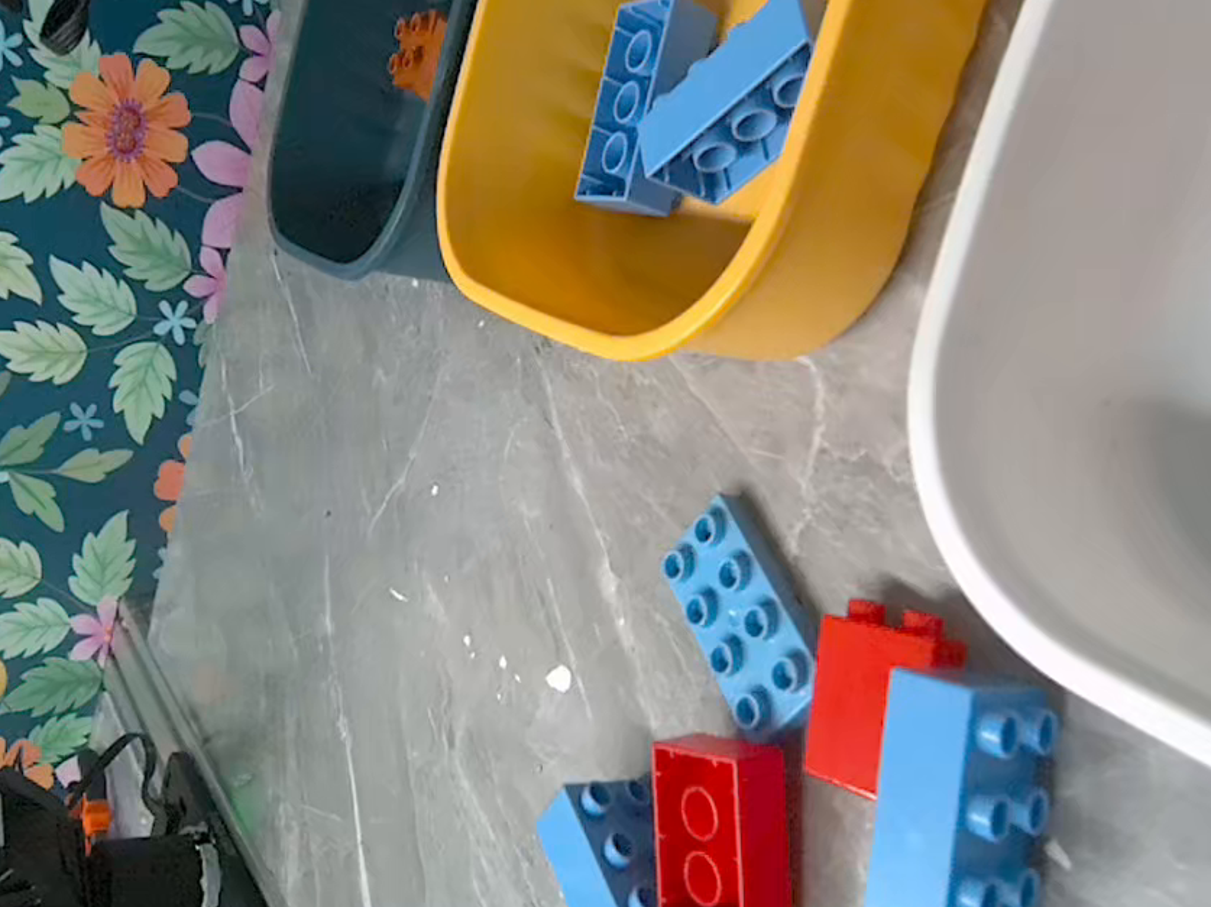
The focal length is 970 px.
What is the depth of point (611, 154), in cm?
33.0
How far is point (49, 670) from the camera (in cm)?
86.4
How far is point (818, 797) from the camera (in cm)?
26.1
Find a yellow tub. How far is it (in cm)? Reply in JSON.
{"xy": [748, 278], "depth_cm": 22.1}
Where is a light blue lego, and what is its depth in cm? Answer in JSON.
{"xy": [951, 904], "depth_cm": 20.0}
